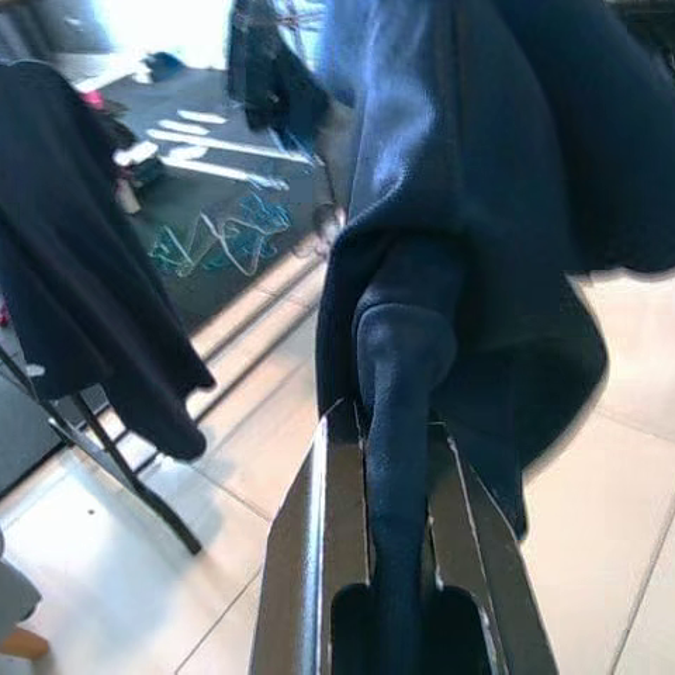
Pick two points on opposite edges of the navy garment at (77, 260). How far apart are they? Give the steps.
Real size: about 19.3 cm
Edge pixels: (3, 292), (135, 236)
Size in the image = sqrt((135 - 3)^2 + (292 - 236)^2) = 143 px
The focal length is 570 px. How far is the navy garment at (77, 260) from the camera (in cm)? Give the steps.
Distance from the camera = focal length * real size / size in the image = 570 * 19.3 / 143 = 76.9 cm
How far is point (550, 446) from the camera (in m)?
0.123
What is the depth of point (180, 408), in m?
1.033
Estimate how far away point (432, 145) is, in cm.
9.8
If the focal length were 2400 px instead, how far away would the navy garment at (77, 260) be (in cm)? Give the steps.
Distance from the camera = focal length * real size / size in the image = 2400 * 19.3 / 143 = 323.9 cm
